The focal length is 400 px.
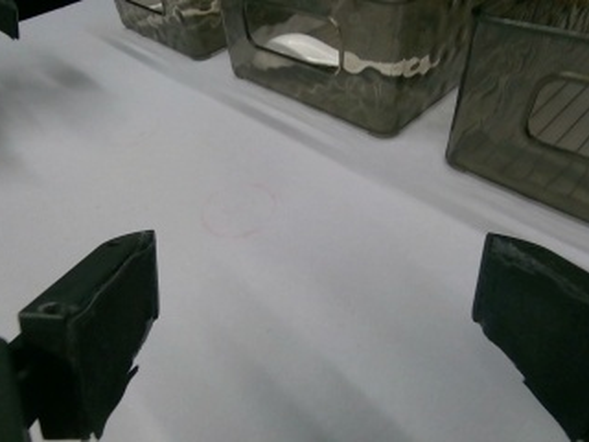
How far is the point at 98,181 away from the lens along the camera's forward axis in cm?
23.4

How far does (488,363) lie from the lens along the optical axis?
0.140 m

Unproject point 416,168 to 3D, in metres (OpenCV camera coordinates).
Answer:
(0.064, -0.028, 0.214)

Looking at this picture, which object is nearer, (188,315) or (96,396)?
(96,396)

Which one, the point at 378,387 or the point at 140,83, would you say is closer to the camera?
the point at 378,387

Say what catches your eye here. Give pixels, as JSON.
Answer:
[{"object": "faint pinkish ring", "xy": [242, 207]}]

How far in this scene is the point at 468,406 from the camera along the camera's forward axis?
132 millimetres

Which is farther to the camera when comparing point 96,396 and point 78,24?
point 78,24

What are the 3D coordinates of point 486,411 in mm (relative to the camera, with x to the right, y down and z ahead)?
(61, 61, 130)

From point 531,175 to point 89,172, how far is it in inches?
9.52

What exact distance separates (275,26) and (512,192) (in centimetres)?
19.1

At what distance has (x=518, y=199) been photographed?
0.630 ft

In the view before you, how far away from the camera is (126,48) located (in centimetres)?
37.3

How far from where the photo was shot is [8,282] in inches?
7.30

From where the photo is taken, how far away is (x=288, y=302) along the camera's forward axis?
16.4cm

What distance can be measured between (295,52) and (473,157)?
0.151 m

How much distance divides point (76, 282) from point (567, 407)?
0.292ft

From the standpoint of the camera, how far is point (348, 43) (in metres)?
0.213
